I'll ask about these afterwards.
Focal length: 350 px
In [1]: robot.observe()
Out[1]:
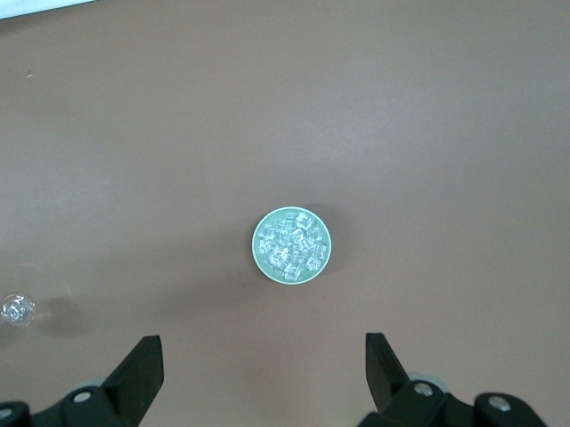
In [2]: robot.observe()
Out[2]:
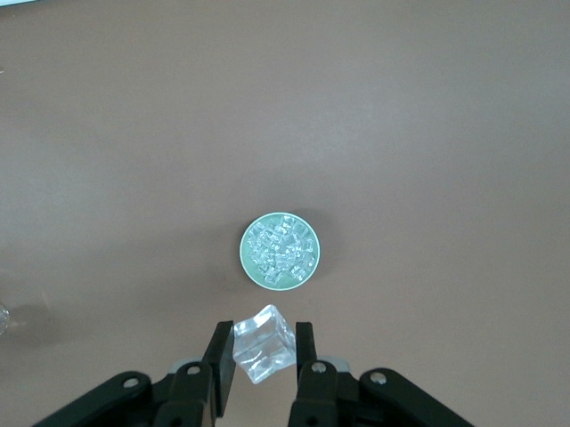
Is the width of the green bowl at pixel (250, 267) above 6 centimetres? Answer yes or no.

Yes

